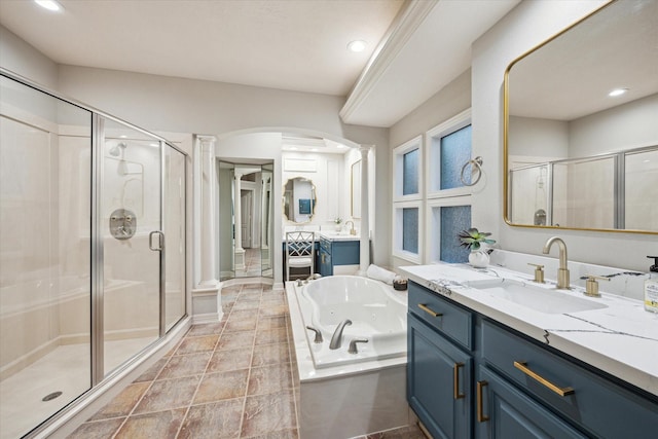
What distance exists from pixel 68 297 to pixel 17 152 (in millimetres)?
1150

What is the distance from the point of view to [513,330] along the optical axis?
0.80m

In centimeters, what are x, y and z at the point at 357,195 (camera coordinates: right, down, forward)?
(51, -43, 457)

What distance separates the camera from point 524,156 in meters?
1.36

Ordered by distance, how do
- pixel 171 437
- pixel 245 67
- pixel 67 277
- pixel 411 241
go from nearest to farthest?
pixel 171 437, pixel 67 277, pixel 245 67, pixel 411 241

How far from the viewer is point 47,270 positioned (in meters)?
2.00

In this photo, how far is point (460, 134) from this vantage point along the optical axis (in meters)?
2.29

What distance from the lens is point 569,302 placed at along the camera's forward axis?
3.28 ft

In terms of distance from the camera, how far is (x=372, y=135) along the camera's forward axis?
337 cm

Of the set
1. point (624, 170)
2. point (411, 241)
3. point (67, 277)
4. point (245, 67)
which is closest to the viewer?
point (624, 170)

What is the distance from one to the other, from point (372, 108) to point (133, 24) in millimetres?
2164

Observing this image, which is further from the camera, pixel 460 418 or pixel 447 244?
pixel 447 244

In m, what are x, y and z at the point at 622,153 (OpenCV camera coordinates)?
(1.13, -0.25, 0.98)

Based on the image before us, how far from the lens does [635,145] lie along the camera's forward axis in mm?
941

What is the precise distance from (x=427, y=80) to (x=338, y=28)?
2.80 ft

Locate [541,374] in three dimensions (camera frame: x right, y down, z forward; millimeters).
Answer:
(585, 428, 700)

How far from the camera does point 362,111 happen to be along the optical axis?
9.37 feet

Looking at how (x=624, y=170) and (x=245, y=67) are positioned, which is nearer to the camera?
(x=624, y=170)

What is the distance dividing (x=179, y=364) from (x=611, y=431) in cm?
251

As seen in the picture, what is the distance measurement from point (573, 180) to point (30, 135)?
3.50 metres

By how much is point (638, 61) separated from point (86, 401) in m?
3.16

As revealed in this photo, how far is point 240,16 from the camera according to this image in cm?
187

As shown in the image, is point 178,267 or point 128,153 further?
point 178,267
